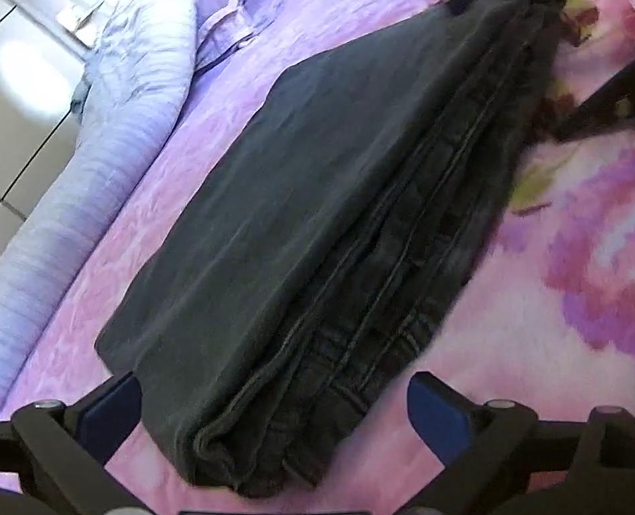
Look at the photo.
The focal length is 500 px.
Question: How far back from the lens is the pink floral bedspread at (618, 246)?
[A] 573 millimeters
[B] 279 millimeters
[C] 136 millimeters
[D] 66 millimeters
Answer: [C] 136 millimeters

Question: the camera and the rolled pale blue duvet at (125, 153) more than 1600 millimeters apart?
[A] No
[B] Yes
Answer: [A] No

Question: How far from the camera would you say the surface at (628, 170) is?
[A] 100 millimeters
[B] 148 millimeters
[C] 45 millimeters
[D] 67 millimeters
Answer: [B] 148 millimeters

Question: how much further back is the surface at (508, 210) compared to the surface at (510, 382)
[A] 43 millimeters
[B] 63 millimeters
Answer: [A] 43 millimeters

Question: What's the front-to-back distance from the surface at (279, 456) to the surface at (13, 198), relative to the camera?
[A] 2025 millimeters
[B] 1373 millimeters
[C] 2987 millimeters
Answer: [B] 1373 millimeters

